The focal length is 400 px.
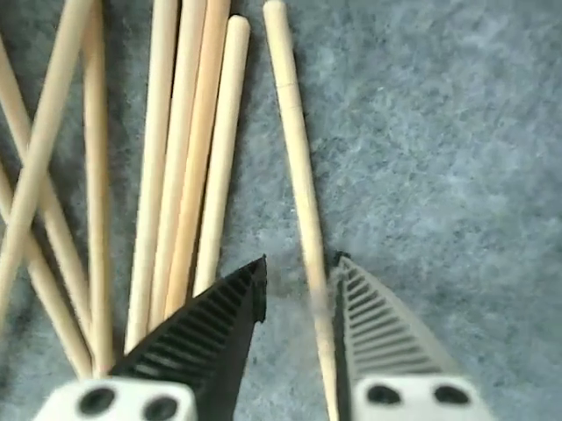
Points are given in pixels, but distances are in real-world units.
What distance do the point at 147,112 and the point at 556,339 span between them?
13.9 centimetres

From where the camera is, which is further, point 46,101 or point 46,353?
point 46,353

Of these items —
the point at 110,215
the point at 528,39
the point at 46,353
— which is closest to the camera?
the point at 528,39

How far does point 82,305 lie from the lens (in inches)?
5.03

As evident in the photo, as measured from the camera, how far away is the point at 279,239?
0.120 metres

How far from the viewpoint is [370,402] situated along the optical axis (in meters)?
0.073

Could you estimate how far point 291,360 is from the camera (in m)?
0.134

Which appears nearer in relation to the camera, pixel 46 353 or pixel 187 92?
pixel 187 92

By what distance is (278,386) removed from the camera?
0.138m

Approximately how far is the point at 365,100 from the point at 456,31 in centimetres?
2.6

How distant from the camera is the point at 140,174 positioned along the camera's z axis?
117mm

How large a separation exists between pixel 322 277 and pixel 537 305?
2.56 inches

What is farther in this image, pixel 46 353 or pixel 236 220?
pixel 46 353

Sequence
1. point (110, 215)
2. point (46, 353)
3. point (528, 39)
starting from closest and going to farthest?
1. point (528, 39)
2. point (110, 215)
3. point (46, 353)

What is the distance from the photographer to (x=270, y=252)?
12.1 cm

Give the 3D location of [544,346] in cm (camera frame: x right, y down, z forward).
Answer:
(8.2, 4.3, 12.4)

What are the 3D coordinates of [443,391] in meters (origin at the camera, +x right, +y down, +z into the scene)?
(0.030, 0.034, 0.075)

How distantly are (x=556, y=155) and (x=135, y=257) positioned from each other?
121 mm

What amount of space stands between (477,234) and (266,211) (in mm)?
61

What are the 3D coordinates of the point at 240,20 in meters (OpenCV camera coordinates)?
(-0.010, -0.046, 0.097)

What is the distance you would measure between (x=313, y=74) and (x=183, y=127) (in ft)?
0.123

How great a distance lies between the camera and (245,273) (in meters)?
0.115

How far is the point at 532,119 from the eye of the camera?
0.335 ft
